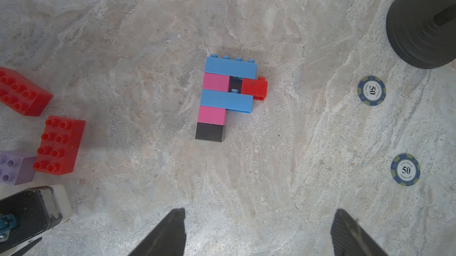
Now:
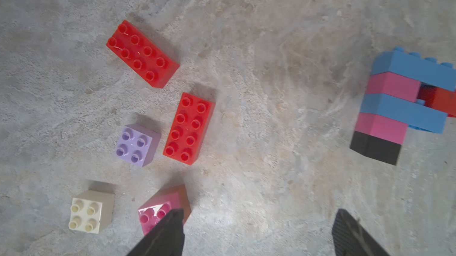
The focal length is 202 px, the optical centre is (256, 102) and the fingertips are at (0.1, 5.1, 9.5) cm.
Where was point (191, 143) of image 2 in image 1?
[56, 155]
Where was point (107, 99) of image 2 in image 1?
out of view
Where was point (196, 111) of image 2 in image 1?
[59, 128]
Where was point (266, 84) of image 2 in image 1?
[127, 99]
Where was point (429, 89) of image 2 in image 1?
[238, 80]
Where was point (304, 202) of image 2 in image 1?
[170, 190]
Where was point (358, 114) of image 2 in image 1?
[199, 109]
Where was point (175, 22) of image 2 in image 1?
[48, 62]
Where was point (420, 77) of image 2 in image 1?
[228, 73]
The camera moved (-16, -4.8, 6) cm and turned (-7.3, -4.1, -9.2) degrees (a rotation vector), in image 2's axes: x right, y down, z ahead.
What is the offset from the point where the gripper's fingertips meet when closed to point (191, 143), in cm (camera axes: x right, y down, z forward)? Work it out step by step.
Match in image 1: (56, 155)
Lens distortion: small
With the camera's turn undone = (56, 155) rotated by (7.3, 4.1, 9.2) degrees = (82, 97)
Disparity in x = 82 − 191 = -109 px
Pixels from centre = 82 − 256 = -174 px
Depth = (focal length × move right − pixels from centre × move ahead) / disparity = (202 × (-16) − (-174) × 6) / (-109) = (-3232 − (-1044)) / (-109) = -2188 / (-109) = 20.1 cm
Right of the camera ≈ -6.4 cm
Down from the camera ≈ 3.8 cm
From the fingertips = (right, down, depth) − fingertips = (-6.4, 3.8, 20.1) − (0.1, 5.1, 9.5) = (-6.5, -1.3, 10.6) cm
Between the fingers? no
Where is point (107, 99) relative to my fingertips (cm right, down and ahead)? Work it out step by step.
Match in image 1: out of view, so can't triangulate
Estimated depth ≈ 22.6 cm
Right of the camera = (x − centre x) × depth / focal length = (107 − 256) × 22.6 / 202 = -16.7 cm
Down from the camera = (y − centre y) × depth / focal length = (99 − 102) × 22.6 / 202 = -0.3 cm
From the fingertips = (right, down, depth) − fingertips = (-16.7, -0.3, 22.6) − (0.1, 5.1, 9.5) = (-16.8, -5.4, 13.1) cm
Between the fingers? no
